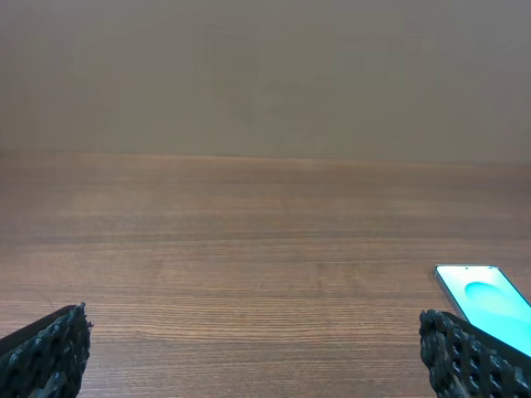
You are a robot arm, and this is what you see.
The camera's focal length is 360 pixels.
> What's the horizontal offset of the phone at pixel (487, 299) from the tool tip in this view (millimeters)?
Approximately 215 millimeters right.
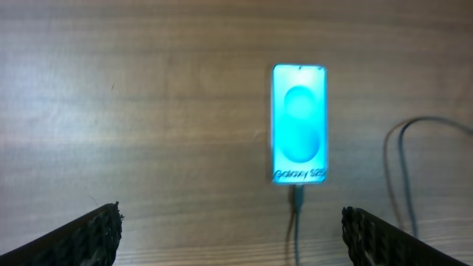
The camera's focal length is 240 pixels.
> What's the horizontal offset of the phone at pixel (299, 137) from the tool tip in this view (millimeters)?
Approximately 77 millimeters right.
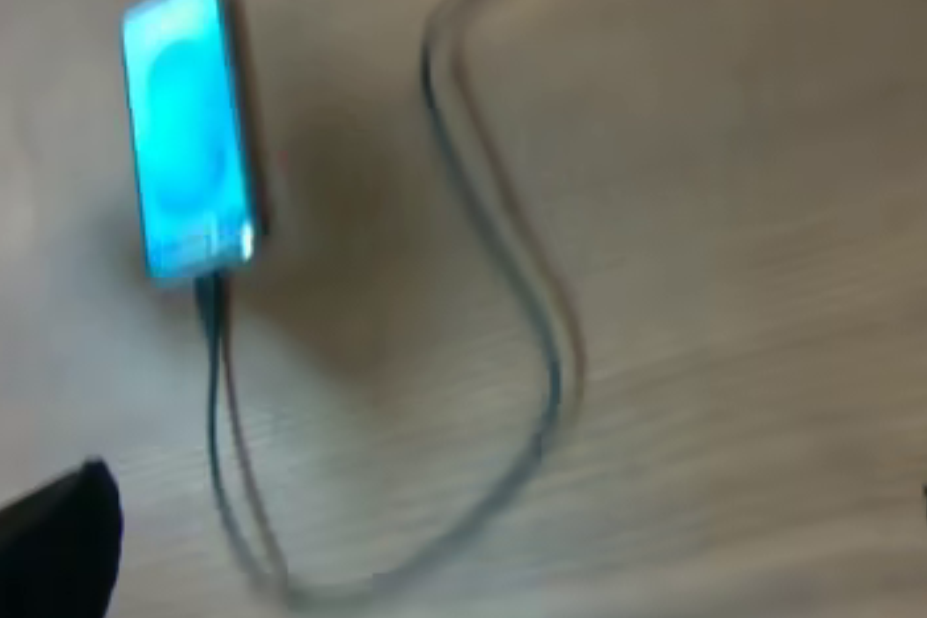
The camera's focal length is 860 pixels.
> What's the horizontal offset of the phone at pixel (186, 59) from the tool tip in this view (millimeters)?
Approximately 175 millimeters left.
